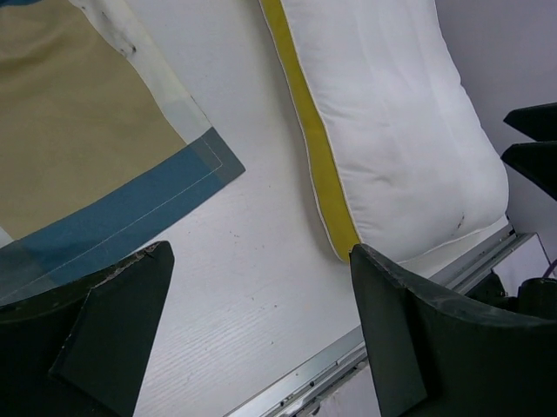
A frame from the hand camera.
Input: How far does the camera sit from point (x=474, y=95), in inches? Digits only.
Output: 27
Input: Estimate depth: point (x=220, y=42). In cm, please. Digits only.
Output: 42
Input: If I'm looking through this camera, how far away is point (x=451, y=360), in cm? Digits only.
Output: 7
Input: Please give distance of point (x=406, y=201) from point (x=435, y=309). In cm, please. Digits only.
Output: 34
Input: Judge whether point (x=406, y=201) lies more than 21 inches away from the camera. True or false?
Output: false
